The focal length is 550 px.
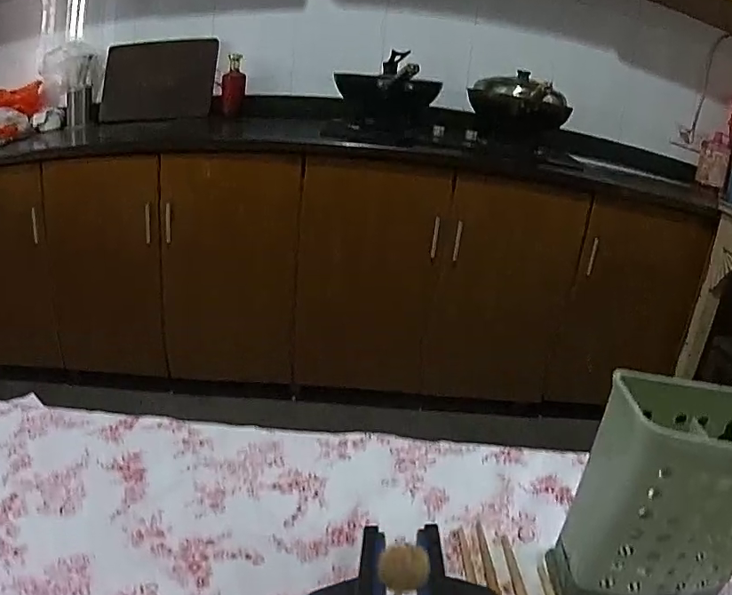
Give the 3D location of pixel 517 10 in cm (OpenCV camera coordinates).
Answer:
(50.2, -104.7, 169.9)

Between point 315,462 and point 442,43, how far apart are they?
5.638ft

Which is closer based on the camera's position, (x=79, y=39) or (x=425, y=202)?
(x=425, y=202)

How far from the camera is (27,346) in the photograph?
1.538 metres

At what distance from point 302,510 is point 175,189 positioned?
120.1 centimetres

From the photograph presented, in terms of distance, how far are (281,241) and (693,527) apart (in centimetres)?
128.5

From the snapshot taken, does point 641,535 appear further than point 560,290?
No

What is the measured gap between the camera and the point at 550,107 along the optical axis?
4.843 feet

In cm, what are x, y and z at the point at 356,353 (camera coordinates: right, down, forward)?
(-2.7, 16.1, 156.0)

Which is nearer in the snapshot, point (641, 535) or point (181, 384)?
point (641, 535)

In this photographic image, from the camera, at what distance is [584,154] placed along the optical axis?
1.864 metres

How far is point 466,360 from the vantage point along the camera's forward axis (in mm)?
1567

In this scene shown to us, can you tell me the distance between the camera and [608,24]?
5.559 ft

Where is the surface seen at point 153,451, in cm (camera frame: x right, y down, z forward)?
(-16.8, 11.4, 39.2)

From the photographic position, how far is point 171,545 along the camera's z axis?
0.307 m

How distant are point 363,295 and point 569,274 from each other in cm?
57.5

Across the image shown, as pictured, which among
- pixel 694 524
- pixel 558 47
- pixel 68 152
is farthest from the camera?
pixel 558 47

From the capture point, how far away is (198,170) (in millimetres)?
1353

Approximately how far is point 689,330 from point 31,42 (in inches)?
101.86

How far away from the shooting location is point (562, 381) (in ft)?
5.225

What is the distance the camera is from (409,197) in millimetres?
1388

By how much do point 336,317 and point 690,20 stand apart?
1.764 meters

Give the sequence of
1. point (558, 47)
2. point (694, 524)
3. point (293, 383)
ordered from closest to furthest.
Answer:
point (694, 524) < point (293, 383) < point (558, 47)
